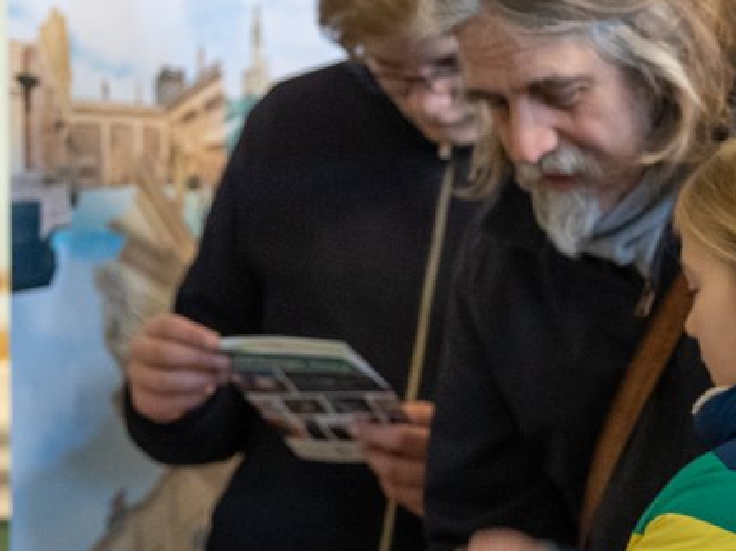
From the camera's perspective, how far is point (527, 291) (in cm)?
230

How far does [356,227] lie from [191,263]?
30cm

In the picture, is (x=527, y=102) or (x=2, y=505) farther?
(x=2, y=505)

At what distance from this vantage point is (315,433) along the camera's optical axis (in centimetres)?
271

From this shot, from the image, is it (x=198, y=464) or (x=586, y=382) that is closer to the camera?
(x=586, y=382)

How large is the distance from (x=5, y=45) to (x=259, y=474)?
783 mm

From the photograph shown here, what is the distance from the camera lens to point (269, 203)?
2834 millimetres

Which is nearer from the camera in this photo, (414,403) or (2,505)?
(414,403)

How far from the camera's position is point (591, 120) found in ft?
7.30

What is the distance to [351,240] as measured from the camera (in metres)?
2.77

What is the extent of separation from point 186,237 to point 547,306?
0.94 m

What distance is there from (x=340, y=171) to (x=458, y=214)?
0.64 feet

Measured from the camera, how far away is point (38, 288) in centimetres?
297

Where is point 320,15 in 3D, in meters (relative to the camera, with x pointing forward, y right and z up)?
(2.81, -0.06, 0.33)

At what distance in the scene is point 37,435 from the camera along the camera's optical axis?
118 inches

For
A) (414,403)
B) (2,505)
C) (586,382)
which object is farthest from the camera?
(2,505)

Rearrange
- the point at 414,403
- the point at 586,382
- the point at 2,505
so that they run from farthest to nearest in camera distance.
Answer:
the point at 2,505 → the point at 414,403 → the point at 586,382

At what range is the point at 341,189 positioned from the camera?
279 centimetres

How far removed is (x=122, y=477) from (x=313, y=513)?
1.15 feet

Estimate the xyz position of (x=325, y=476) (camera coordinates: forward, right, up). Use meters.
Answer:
(2.85, -0.06, -0.26)

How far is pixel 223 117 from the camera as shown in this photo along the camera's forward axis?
10.0 ft

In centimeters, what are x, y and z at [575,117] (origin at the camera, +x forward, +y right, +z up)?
(223, 21, 16)

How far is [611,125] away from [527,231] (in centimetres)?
15
